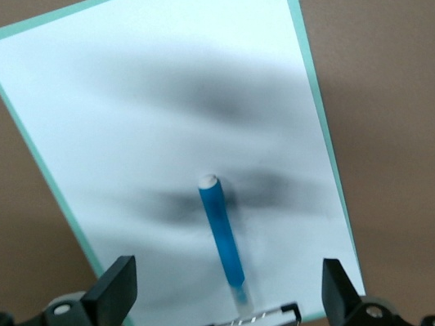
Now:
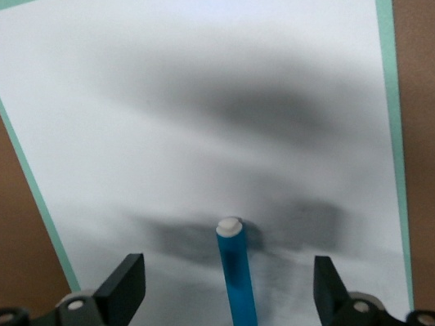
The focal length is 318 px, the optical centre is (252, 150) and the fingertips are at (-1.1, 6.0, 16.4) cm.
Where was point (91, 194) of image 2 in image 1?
[97, 174]
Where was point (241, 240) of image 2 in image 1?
[219, 192]
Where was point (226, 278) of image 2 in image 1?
[210, 223]
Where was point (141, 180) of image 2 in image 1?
[137, 157]
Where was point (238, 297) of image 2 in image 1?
[222, 238]
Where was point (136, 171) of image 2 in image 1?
[132, 151]
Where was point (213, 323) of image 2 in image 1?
[206, 266]
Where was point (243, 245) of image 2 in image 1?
[221, 196]
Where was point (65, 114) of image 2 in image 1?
[68, 112]
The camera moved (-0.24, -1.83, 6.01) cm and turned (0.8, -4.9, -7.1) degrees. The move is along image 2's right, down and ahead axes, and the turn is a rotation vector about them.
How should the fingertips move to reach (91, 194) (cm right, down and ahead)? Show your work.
Match in image 1: (97, 174)
Lens distortion: small
Without the rotation = (97, 174) rotated by (-0.8, 4.9, 7.1) degrees = (127, 160)
Parallax in x = 127 - 91 = 36 px
Pixels from centre = 127 - 252 = -125 px
Depth = (focal length * move right - pixels from centre * move ahead) / parallax = (318 * (-0.24) - (-125) * 6.01) / 36 = (-76.32 - (-751.25)) / 36 = 674.93 / 36 = 18.7 cm
Right of the camera ≈ -9.6 cm
Down from the camera ≈ 2.6 cm
Offset = (right, down, depth) - fingertips = (-9.6, 2.6, 18.7) - (-1.1, 6.0, 16.4) = (-8.5, -3.4, 2.3) cm
Is that point where the fingertips would close? no
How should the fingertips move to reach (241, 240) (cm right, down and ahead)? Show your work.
Match in image 1: (219, 192)
Lens distortion: small
Without the rotation = (219, 192) rotated by (-0.8, 4.9, 7.1) degrees = (241, 194)
Parallax in y = 194 - 240 = -46 px
Pixels from centre = 194 - 150 = 44 px
Depth = (focal length * move down - pixels from centre * move ahead) / parallax = (318 * (-1.83) - 44 * 6.01) / (-46) = (-581.94 - 264.44) / (-46) = -846.38 / (-46) = 18.4 cm
Right of the camera = (x - centre x) * depth / focal length = (241 - 252) * 18.4 / 318 = -0.6 cm
Down from the camera = (y - centre y) * depth / focal length = (240 - 150) * 18.4 / 318 = 5.2 cm
Offset = (right, down, depth) - fingertips = (-0.6, 5.2, 18.4) - (-1.1, 6.0, 16.4) = (0.5, -0.8, 2.0) cm
Is that point where the fingertips would close? no
